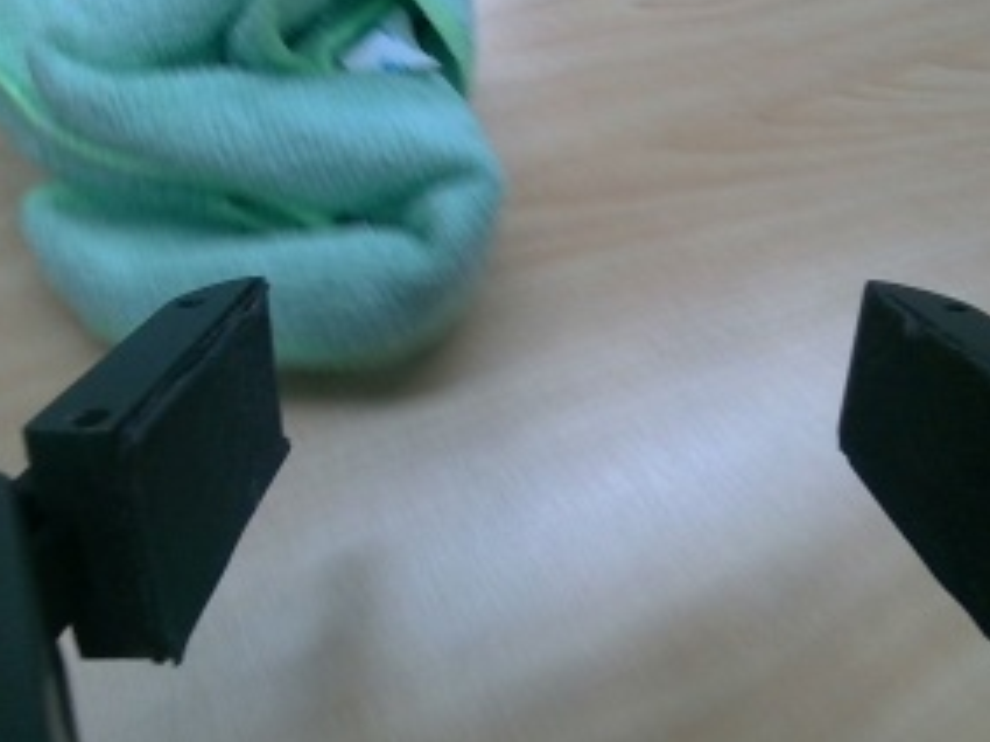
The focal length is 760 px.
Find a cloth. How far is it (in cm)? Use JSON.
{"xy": [246, 141], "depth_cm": 14.1}
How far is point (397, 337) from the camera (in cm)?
14.7
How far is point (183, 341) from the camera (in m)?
0.083
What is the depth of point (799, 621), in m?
0.135
